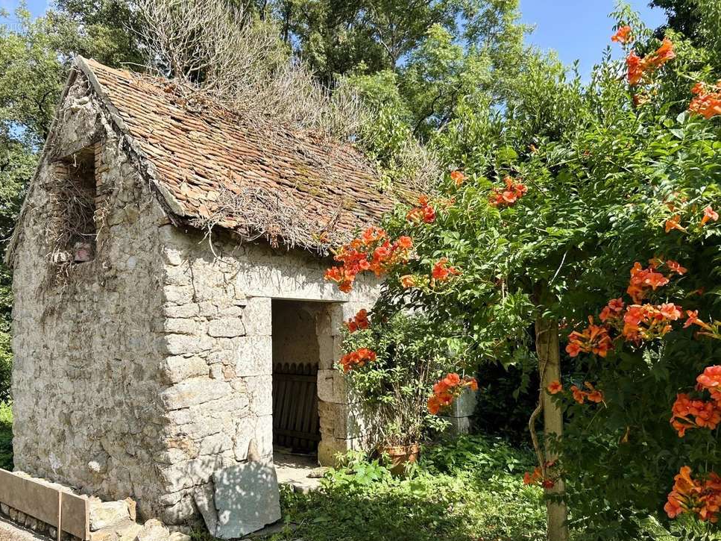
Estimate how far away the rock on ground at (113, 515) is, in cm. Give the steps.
Opposite edges: (89, 516), (131, 516)
Real size ≈ 40.7 cm
Apparent size = 131 − 89 = 42 px
Focal length ≈ 560 px
Depth = focal length × real size ÷ apparent size = 560 × 40.7 ÷ 42 = 542.7 cm
